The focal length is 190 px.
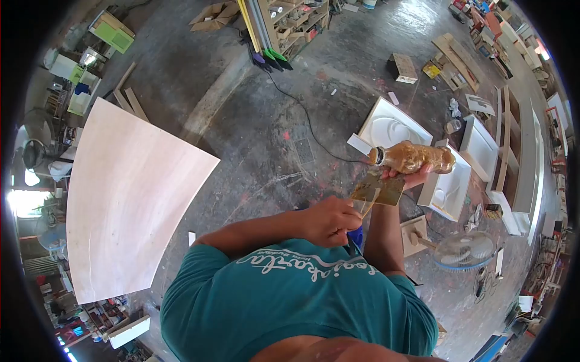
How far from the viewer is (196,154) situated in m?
1.27

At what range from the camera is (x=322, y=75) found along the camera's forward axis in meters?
1.49

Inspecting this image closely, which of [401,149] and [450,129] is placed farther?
[450,129]

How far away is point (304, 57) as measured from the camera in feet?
4.84

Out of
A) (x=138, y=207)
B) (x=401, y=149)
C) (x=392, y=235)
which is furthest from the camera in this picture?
(x=138, y=207)

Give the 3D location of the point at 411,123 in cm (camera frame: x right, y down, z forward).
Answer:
(105.3, -55.4, 138.3)

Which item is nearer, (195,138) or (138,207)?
(138,207)

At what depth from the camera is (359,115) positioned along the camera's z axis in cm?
149.7

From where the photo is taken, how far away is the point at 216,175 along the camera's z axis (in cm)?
154.1

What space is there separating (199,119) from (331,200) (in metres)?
1.52

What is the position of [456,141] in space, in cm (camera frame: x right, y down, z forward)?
(159.5, -42.6, 128.3)

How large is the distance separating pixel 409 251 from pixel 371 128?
1.11m

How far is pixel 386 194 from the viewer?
317mm

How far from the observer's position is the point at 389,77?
146.1 cm

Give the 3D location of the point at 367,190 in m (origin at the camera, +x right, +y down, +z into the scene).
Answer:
(0.149, 0.011, 0.364)

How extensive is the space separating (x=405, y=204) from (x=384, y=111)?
0.86 meters

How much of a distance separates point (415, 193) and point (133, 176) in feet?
7.20

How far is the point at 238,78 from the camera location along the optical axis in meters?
1.45

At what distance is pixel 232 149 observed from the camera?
1.53m

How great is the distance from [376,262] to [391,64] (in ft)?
6.47

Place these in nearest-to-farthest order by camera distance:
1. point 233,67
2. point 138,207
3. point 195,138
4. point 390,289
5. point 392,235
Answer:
point 390,289
point 392,235
point 138,207
point 233,67
point 195,138

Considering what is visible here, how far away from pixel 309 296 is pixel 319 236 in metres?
0.12

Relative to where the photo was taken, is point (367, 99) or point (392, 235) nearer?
point (392, 235)
